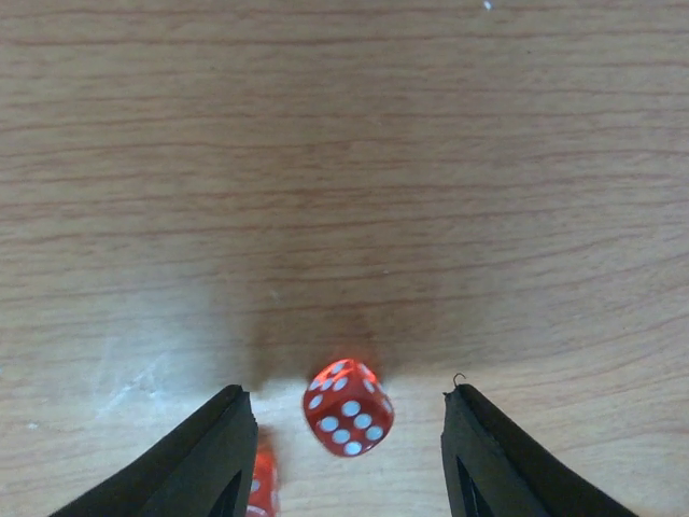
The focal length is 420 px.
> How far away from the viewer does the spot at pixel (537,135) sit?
Approx. 0.092 m.
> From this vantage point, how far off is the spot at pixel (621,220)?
Approx. 0.099 m.
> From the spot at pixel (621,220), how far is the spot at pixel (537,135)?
Approx. 0.031 m.
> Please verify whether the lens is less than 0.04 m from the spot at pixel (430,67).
No.
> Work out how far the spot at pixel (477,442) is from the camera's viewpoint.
Approx. 0.072 m.
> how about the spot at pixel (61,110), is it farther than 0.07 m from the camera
Yes.
